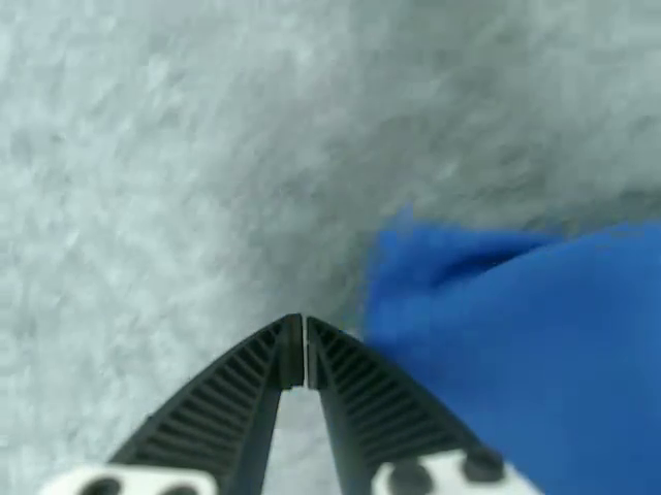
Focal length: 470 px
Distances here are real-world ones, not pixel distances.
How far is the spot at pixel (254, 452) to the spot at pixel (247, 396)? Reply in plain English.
The distance is about 1.1 cm.
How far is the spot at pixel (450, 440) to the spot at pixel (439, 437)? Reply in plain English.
The distance is about 0.2 cm.
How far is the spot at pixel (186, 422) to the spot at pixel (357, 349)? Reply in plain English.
The distance is about 4.3 cm.
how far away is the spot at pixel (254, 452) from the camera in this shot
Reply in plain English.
That's 9.4 cm.
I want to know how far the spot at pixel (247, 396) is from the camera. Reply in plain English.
Its depth is about 9.9 cm.
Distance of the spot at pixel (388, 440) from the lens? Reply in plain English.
Its depth is about 8.6 cm.
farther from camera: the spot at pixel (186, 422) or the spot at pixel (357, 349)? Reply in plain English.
I'd go with the spot at pixel (357, 349).
